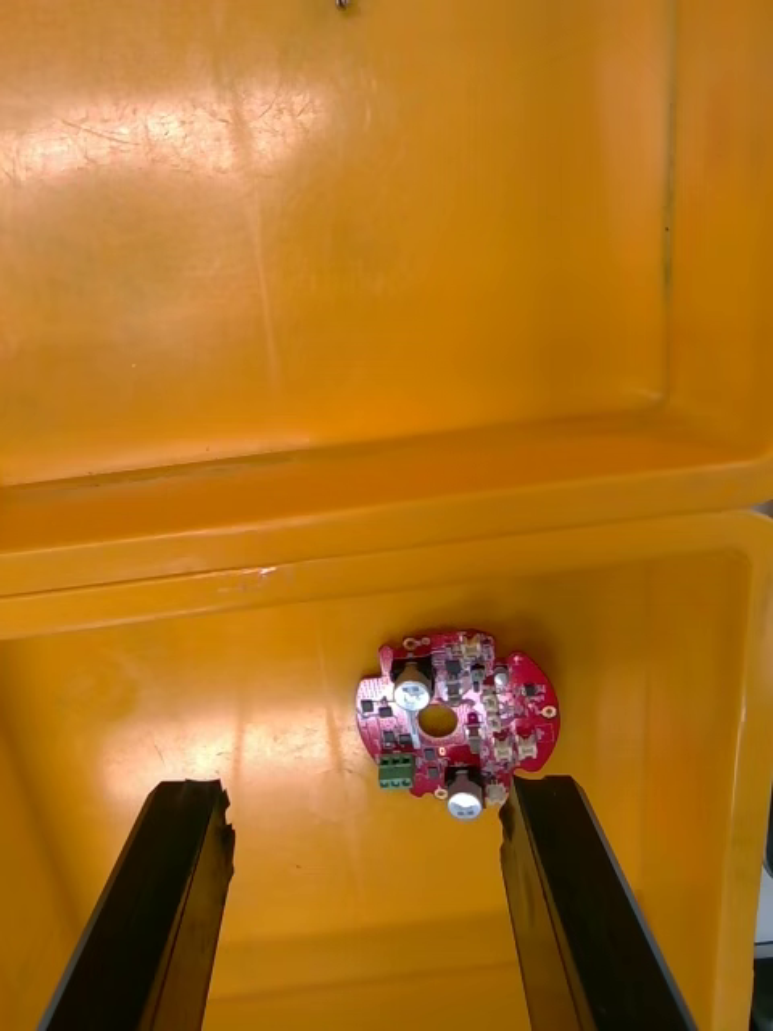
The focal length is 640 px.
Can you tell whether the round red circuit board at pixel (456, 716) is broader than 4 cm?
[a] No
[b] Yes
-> [b]
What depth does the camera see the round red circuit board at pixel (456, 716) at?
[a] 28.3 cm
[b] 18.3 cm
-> [a]
